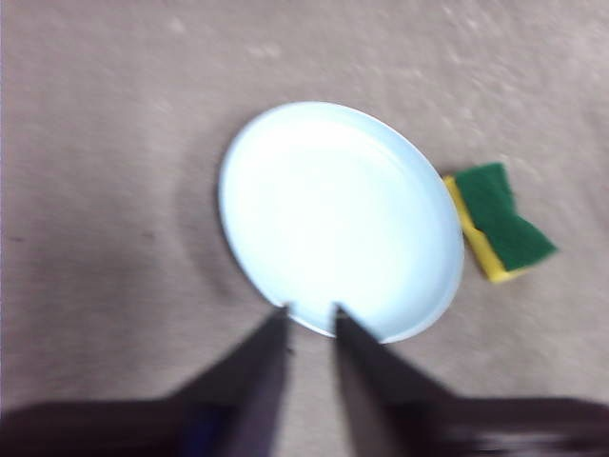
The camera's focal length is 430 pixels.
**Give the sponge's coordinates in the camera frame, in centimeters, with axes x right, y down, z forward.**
(16.8, -0.7, 38.1)

